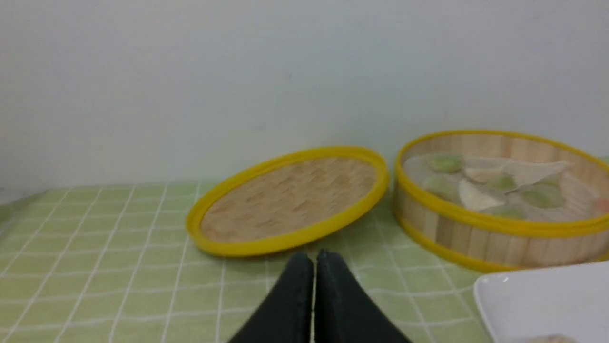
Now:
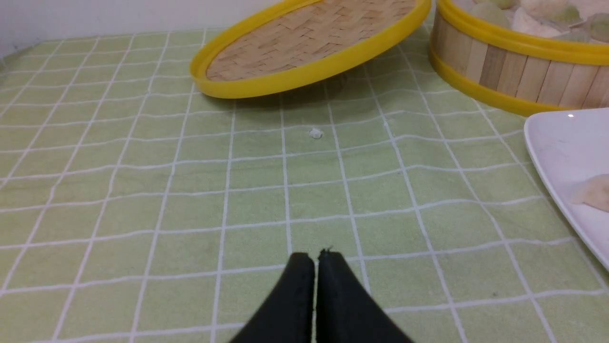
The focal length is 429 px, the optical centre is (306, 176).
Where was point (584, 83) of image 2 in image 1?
[519, 248]
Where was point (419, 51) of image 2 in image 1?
[383, 207]
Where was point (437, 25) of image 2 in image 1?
[396, 189]
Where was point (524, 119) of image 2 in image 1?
[475, 277]
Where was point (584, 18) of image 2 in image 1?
[518, 184]
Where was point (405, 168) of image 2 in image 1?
hidden
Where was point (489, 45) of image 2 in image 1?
[439, 214]
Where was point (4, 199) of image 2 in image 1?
out of view
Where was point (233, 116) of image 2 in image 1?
[223, 267]
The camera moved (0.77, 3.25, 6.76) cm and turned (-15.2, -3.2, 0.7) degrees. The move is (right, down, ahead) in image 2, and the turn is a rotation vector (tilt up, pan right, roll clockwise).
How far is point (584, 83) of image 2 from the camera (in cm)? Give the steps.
In image 1: (519, 248)
Lens distortion: small
With the camera's turn undone = (519, 248) rotated by (15.2, 3.2, -0.7) degrees = (548, 131)
Disparity in y = 131 − 83 = 48 px
Pixels from centre = 131 − 176 = -45 px
Depth = (focal length × move down − pixels from centre × move ahead) ÷ disparity = (429 × 3.25 − (-45) × 6.76) ÷ 48 = (1394.25 − (-304.2)) ÷ 48 = 1698.45 ÷ 48 = 35.4 cm
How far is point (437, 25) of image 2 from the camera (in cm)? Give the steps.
In image 1: (396, 189)
Lens distortion: small
With the camera's turn undone = (396, 189) rotated by (15.2, 3.2, -0.7) degrees = (424, 71)
Disparity in y = 71 − 25 = 46 px
Pixels from centre = 71 − 176 = -105 px
Depth = (focal length × move down − pixels from centre × move ahead) ÷ disparity = (429 × 3.25 − (-105) × 6.76) ÷ 46 = (1394.25 − (-709.8)) ÷ 46 = 2104.05 ÷ 46 = 45.7 cm
